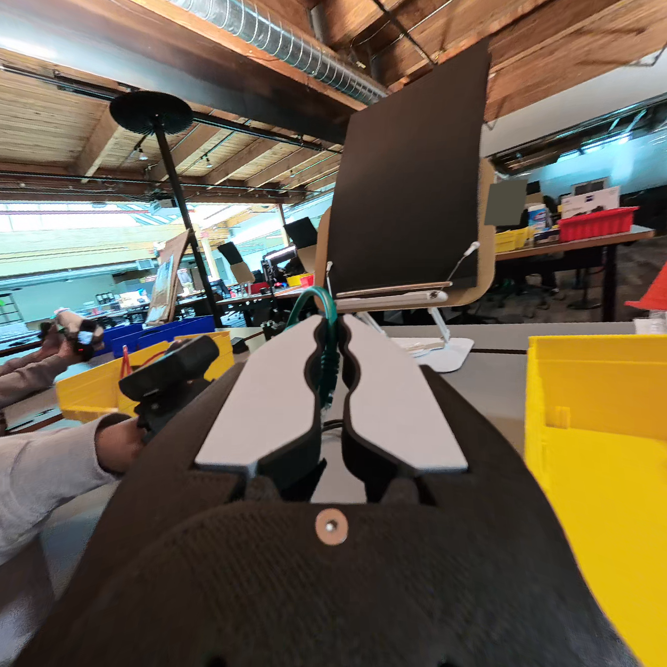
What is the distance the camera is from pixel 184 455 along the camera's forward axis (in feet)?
0.216

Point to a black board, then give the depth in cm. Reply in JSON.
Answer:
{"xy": [408, 216], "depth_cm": 48.4}

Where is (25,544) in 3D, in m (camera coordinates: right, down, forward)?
(-0.335, 0.230, 0.304)

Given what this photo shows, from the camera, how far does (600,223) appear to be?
1.332 m

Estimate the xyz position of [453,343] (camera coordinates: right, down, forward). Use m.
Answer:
(0.251, 0.021, 0.587)

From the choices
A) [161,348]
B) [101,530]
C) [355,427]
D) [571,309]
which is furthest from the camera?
[571,309]

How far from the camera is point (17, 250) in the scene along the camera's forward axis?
15.620ft

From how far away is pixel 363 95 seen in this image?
3293mm

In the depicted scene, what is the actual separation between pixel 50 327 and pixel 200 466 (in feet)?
4.587

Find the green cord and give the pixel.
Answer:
[328,364]

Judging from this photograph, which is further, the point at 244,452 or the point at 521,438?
the point at 521,438

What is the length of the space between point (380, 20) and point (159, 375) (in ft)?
15.801

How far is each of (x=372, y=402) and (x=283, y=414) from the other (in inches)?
1.01

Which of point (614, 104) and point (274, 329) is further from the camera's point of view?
point (614, 104)

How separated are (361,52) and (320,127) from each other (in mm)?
1199

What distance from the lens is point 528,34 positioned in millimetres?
3735

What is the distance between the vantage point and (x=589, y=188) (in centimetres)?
245.0

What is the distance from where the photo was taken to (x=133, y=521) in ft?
0.177

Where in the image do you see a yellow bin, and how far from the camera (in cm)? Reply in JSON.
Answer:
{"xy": [595, 469], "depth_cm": 24.7}

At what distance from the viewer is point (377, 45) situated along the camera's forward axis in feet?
11.958
